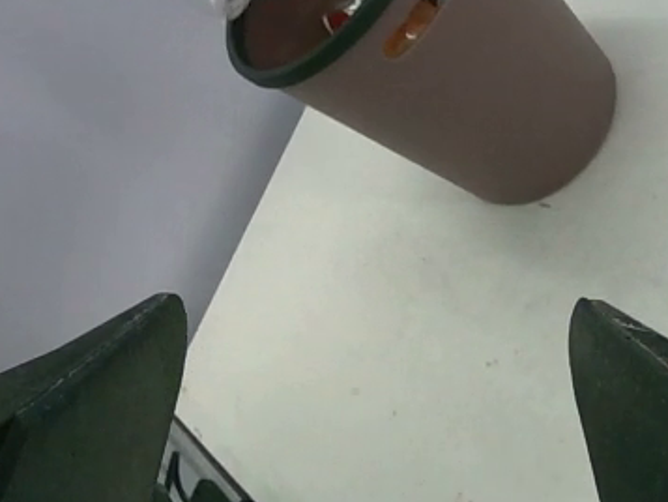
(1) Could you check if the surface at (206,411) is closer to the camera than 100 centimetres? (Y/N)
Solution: Y
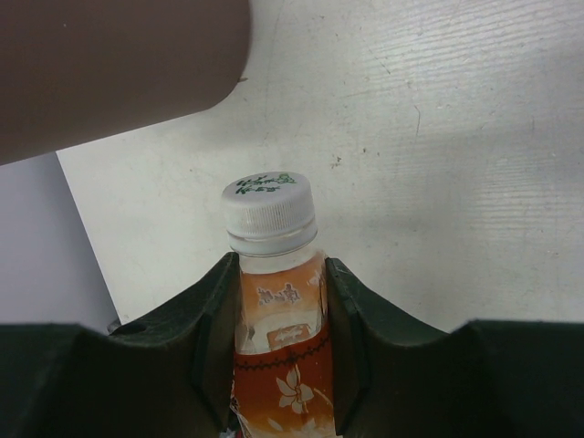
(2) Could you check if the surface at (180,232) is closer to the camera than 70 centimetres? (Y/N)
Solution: Y
